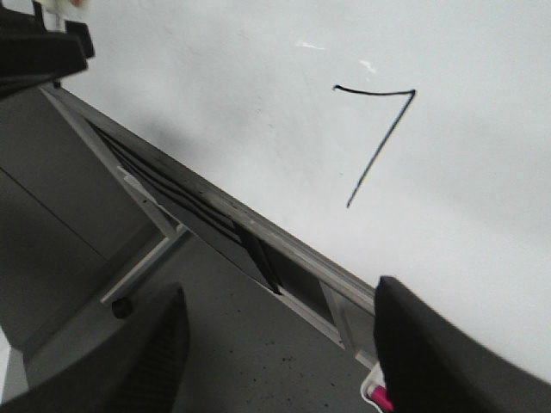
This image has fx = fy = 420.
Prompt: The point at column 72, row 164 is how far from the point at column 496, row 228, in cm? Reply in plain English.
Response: The 3D distance between the point at column 496, row 228 and the point at column 72, row 164 comes to 112.4 cm.

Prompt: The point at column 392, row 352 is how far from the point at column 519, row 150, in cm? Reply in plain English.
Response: The 3D distance between the point at column 519, row 150 and the point at column 392, row 352 comes to 18.0 cm.

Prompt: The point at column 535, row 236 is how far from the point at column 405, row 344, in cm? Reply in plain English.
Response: The 3D distance between the point at column 405, row 344 and the point at column 535, row 236 comes to 18.3 cm.

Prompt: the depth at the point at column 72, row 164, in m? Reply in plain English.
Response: From the lens, the point at column 72, row 164 is about 1.137 m away.

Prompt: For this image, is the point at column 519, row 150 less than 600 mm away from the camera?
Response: yes

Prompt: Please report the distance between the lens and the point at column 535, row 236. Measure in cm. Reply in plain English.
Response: Along the camera's viewing axis, the point at column 535, row 236 is 23.4 cm out.

